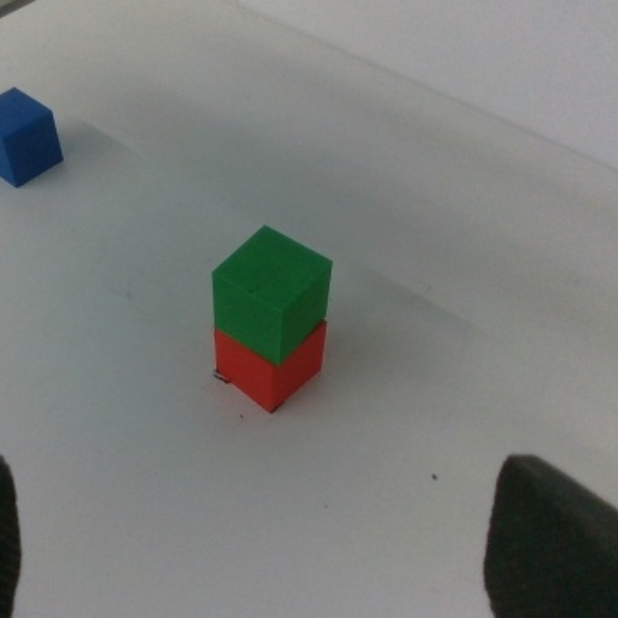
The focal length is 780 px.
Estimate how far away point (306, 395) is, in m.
0.500
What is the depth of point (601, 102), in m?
0.595
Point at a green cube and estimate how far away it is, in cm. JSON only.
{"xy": [270, 282], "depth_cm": 42.8}
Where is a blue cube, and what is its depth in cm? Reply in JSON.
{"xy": [11, 122], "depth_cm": 61.1}
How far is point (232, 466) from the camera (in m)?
0.470
